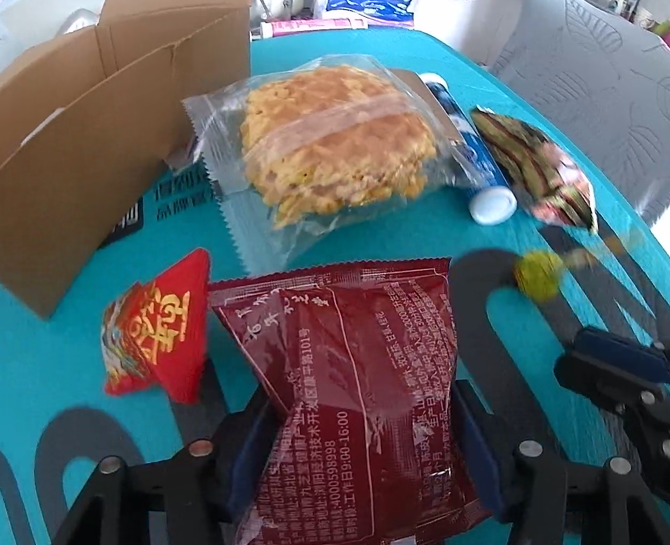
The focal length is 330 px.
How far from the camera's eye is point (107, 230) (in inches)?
6.40

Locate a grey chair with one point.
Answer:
(615, 98)

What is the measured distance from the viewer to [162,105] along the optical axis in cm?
15.7

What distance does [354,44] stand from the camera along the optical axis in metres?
0.33

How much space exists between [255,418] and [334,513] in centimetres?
3.4

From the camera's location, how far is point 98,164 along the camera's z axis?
0.14m

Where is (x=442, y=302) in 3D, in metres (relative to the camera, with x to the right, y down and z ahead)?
(0.037, 0.010, 0.108)

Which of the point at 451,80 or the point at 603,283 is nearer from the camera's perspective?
the point at 603,283

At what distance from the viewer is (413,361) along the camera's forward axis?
0.09 m

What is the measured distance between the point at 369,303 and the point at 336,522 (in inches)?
2.58

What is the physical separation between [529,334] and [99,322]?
219 mm

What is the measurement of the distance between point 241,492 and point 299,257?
0.368ft

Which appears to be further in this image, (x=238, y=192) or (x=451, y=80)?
(x=451, y=80)

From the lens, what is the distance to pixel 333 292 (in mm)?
99

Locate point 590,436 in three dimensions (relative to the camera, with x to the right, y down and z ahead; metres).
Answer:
(0.127, 0.080, 0.111)

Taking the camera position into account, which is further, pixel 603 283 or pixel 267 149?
pixel 603 283

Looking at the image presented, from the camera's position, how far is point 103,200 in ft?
0.49

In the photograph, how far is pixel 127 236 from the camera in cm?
16.5
